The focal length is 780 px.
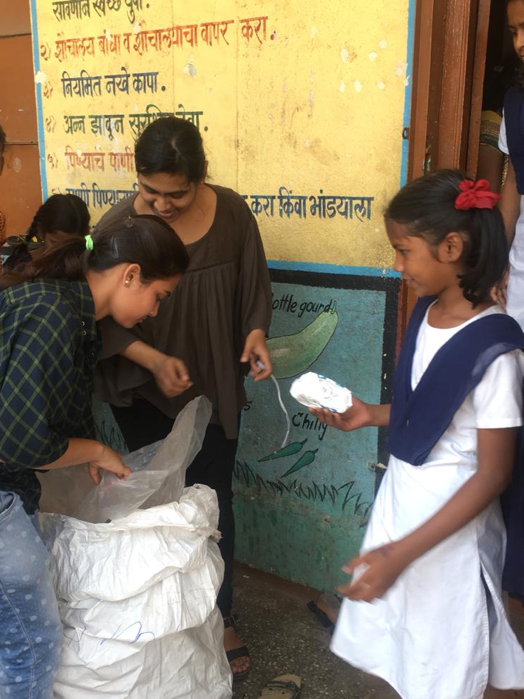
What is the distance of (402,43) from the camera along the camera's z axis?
8.17 feet

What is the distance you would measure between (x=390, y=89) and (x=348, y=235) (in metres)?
0.50

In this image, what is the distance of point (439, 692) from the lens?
1.66 m

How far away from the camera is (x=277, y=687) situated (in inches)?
98.7

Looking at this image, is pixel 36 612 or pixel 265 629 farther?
pixel 265 629

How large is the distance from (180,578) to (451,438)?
84 cm

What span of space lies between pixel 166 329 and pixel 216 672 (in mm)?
1028

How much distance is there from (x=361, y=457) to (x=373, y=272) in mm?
670

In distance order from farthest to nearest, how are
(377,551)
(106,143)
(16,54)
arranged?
(16,54)
(106,143)
(377,551)

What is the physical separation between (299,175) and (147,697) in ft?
5.89

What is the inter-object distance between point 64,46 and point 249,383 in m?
1.81

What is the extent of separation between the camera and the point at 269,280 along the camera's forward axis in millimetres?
2586

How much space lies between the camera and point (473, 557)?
1.67 m

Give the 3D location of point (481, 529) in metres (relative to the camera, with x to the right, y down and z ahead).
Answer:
(0.48, 0.40, 1.70)

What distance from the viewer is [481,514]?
1699 millimetres

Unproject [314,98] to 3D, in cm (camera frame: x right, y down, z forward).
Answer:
(19, -88, 275)

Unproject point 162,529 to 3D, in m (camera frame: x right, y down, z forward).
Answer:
(-0.26, 0.48, 2.08)

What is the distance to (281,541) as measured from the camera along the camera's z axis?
3.10m

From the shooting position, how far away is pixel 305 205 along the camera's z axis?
2848 millimetres

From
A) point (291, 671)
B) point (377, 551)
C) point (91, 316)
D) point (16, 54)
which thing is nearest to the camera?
point (377, 551)

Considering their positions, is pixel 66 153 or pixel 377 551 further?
pixel 66 153

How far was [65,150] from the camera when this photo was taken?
3.73 metres

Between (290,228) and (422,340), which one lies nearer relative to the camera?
(422,340)
